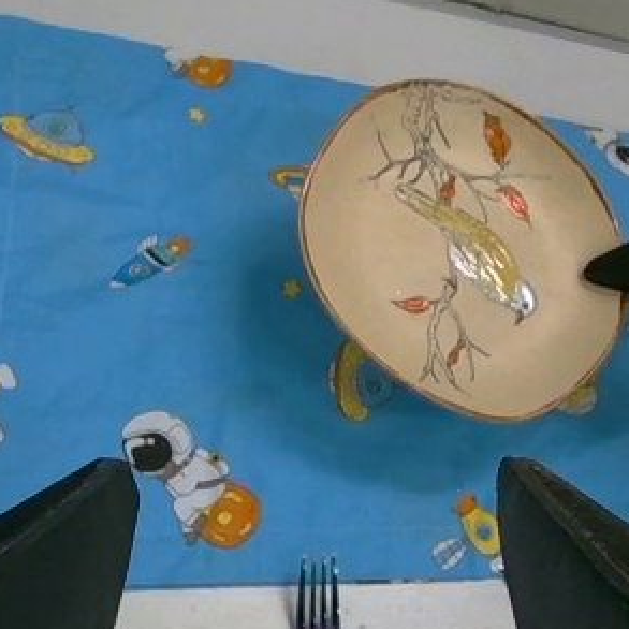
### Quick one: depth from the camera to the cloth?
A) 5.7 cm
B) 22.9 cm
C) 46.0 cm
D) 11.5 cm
C

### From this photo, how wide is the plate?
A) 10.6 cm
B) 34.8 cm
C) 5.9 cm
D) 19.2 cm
D

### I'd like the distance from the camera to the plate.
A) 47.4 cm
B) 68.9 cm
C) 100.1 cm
A

